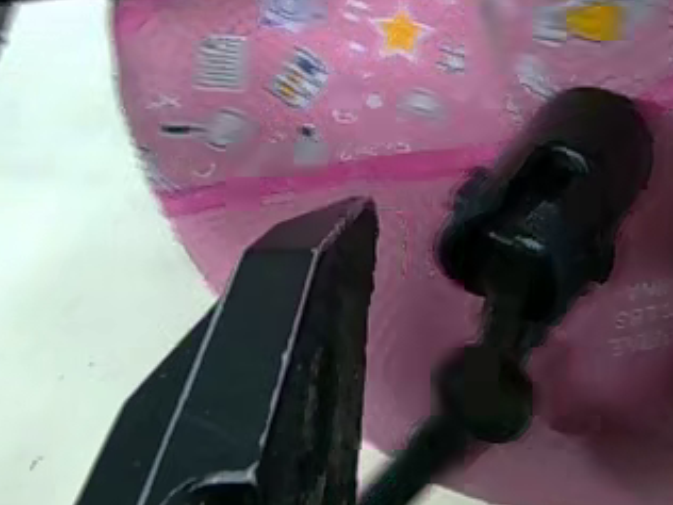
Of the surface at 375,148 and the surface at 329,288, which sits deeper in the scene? the surface at 375,148
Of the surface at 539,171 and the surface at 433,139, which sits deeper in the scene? the surface at 433,139
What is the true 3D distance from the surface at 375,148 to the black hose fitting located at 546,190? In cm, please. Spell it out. five centimetres
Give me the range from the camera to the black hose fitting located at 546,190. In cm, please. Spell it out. eight centimetres
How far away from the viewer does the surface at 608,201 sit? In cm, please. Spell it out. eight centimetres
